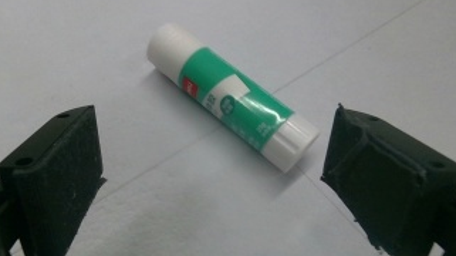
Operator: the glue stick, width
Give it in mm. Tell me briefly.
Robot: Looks like 23mm.
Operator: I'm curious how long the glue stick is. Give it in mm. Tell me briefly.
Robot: About 95mm.
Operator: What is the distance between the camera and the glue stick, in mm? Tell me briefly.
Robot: Maybe 136mm.
